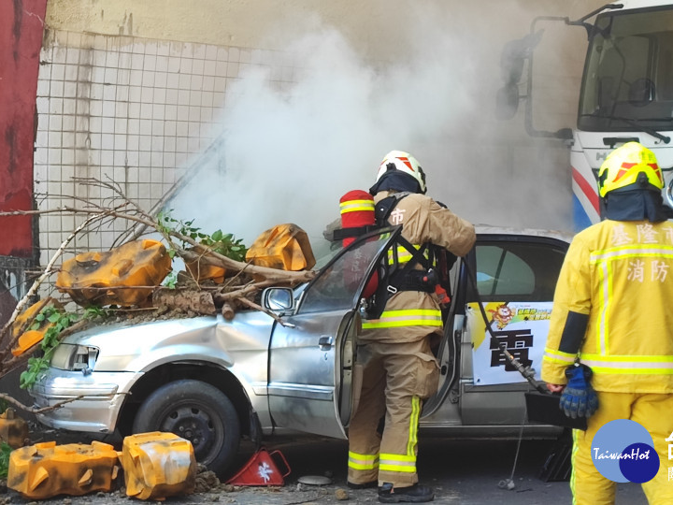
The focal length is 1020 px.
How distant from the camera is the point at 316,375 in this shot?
544 cm

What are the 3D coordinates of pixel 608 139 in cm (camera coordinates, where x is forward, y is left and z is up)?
(803, -212, 88)

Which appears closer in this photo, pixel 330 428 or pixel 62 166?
pixel 330 428

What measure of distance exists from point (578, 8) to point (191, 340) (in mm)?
6678

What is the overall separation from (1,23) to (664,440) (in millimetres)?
6623

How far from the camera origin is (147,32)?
857cm

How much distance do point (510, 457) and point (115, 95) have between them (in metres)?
4.37

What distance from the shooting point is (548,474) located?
6.02m

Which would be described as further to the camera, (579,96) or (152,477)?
(579,96)

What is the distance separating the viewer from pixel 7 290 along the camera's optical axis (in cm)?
847

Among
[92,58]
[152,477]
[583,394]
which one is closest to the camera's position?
[583,394]

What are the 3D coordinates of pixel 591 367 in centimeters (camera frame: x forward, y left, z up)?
(402, -100, -45)

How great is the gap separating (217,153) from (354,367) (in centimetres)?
370

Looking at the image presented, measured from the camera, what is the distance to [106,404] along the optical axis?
221 inches

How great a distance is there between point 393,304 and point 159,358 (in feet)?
4.35

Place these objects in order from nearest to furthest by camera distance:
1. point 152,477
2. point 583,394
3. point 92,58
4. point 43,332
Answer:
1. point 583,394
2. point 152,477
3. point 43,332
4. point 92,58

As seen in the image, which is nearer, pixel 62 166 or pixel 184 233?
pixel 184 233

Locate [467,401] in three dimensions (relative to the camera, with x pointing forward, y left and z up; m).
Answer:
(5.80, -0.74, -0.84)

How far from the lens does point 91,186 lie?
847 centimetres

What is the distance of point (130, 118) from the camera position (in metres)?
8.55

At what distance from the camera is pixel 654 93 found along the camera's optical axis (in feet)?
26.2

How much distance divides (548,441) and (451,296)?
1702mm

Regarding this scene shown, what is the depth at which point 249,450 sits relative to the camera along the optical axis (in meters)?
6.83
